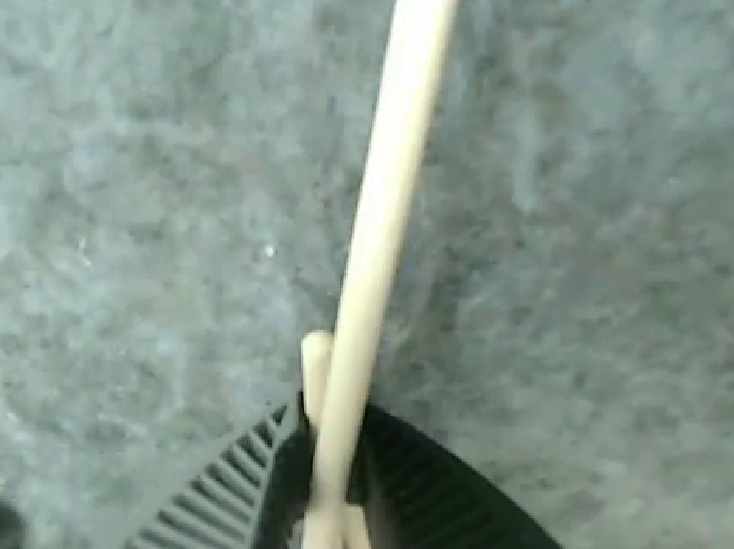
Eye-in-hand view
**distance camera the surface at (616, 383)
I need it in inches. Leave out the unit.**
4.5

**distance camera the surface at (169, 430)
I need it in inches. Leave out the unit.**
5.4

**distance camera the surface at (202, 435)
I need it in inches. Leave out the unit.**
5.3

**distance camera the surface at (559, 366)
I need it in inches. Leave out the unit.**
4.5

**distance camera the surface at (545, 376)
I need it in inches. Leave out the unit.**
4.6

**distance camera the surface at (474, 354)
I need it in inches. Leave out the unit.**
4.6

